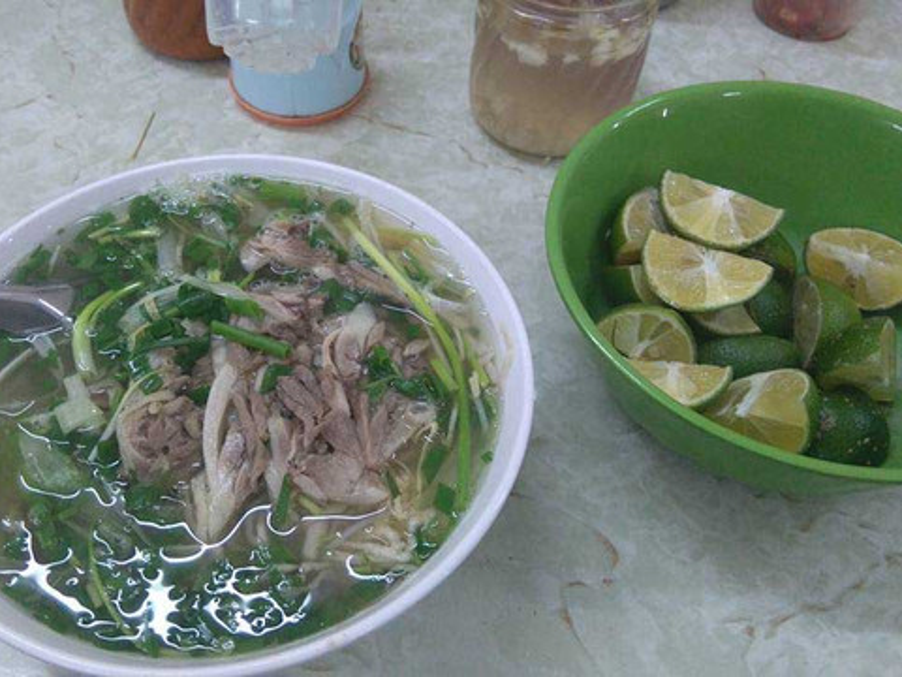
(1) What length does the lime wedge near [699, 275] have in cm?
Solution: 3.7 centimeters
